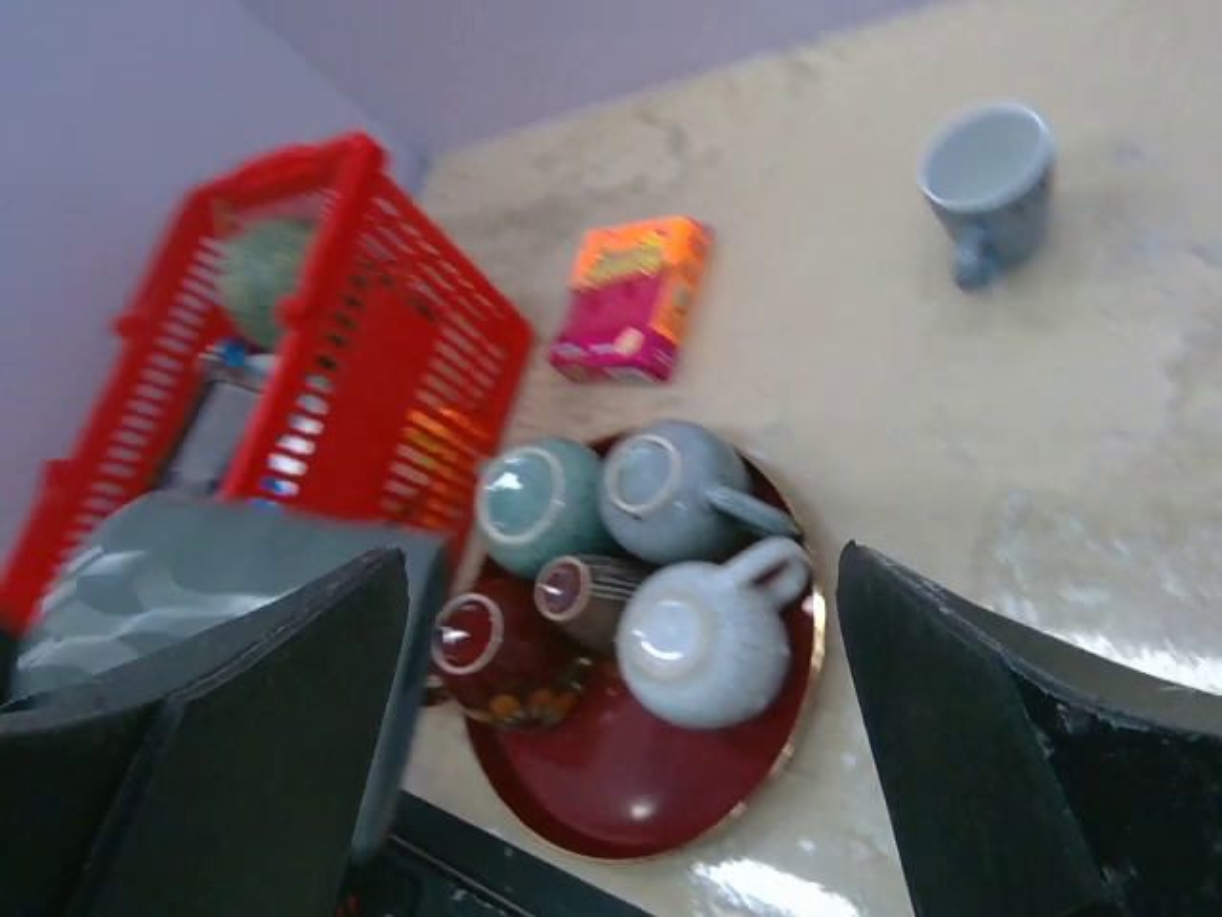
The red tray at pixel (617, 784), as compared with the mug at pixel (986, 167), is found further to the left in the image.
Sliding the red tray at pixel (617, 784) over to the mug at pixel (986, 167) would move it in the image in this vertical direction: up.
